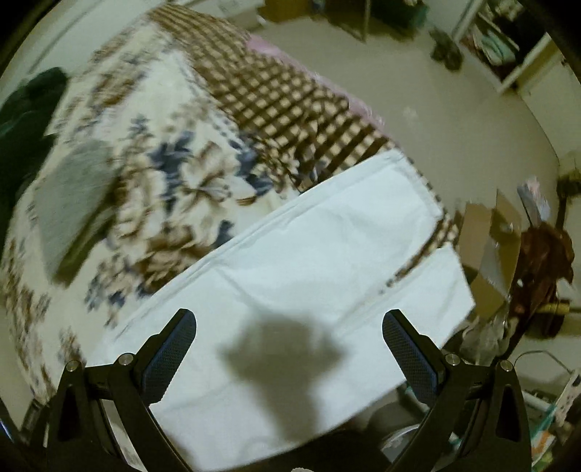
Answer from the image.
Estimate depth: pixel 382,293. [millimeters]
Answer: Maybe 341 millimeters.
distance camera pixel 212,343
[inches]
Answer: About 13.0 inches from the camera.
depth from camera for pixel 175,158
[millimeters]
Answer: 359 millimeters from the camera.
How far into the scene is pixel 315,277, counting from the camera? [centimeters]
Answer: I'd estimate 34.0 centimeters.
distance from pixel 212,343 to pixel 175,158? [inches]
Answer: Just about 13.3 inches.
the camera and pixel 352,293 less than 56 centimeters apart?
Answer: yes
